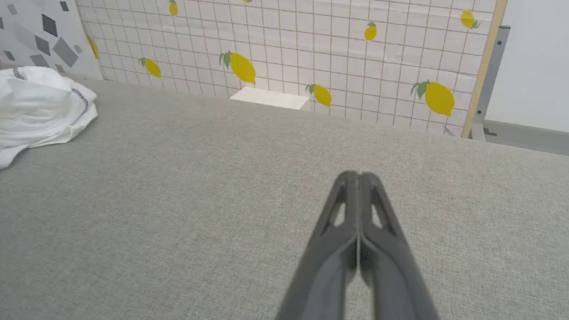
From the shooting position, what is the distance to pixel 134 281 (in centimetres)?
27.9

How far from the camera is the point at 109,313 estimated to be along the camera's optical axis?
26.2cm

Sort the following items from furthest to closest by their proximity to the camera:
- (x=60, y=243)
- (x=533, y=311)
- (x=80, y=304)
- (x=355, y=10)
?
(x=355, y=10), (x=60, y=243), (x=80, y=304), (x=533, y=311)

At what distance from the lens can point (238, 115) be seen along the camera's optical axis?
49.2 centimetres

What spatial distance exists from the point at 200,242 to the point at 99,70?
1208mm

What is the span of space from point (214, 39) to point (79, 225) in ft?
2.739

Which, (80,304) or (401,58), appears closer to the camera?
(80,304)

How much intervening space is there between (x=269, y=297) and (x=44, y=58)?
58.83 inches

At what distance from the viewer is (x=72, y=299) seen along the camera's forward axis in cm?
27.4

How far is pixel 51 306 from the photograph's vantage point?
271mm

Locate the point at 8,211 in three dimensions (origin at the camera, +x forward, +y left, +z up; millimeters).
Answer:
(352, 243, -46)

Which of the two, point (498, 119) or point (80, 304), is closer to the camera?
point (80, 304)

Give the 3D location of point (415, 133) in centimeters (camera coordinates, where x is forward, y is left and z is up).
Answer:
(43.4, -17.0, 3.4)

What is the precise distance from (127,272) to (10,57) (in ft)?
5.166

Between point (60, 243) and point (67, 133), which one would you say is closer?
point (60, 243)

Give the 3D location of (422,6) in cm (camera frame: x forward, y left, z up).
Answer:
(77.4, -32.3, 36.1)

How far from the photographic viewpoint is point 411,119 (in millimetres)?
923

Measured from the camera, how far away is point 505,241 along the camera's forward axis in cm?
27.7

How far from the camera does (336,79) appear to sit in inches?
38.08

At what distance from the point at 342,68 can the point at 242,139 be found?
597 millimetres

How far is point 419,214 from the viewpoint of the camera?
12.19 inches

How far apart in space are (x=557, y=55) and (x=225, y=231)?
101.4cm

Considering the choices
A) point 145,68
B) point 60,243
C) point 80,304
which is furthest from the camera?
point 145,68
